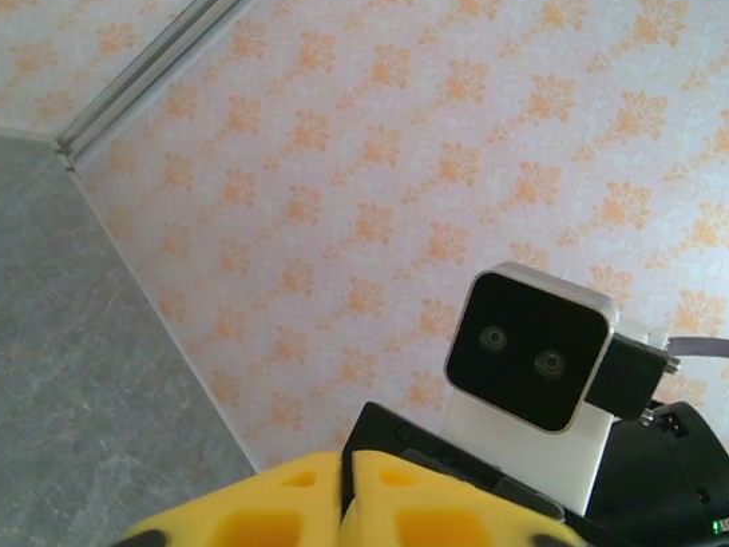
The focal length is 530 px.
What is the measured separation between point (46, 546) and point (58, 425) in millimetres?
103

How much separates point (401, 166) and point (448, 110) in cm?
8.4

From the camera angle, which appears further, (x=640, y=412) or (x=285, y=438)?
(x=285, y=438)

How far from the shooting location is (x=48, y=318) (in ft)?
1.675

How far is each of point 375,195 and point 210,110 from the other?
0.252 meters

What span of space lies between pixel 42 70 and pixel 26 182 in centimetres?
13.3

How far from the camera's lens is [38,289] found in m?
0.520

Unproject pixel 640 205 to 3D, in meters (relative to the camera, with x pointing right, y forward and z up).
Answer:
(0.300, 0.586, 0.074)

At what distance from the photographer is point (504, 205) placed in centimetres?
62.0

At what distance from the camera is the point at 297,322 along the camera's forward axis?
2.297 ft

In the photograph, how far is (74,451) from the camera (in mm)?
454

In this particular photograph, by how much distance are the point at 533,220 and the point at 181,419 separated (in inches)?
18.29

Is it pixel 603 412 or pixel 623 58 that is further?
pixel 623 58

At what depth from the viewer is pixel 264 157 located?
26.91 inches

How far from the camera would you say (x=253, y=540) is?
7.2 cm

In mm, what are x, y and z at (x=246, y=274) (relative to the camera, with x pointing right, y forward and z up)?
(-161, 710, -2)

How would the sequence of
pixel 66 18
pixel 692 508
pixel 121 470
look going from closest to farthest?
pixel 692 508
pixel 121 470
pixel 66 18

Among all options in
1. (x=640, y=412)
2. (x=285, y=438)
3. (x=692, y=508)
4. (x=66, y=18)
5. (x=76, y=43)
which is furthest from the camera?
(x=285, y=438)

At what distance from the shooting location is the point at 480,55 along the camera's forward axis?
0.606 metres

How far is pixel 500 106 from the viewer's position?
607 millimetres

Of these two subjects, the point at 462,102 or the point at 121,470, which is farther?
the point at 462,102

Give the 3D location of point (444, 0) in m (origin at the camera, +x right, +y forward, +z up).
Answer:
(0.091, 0.607, 0.312)

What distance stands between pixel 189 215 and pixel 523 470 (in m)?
0.638
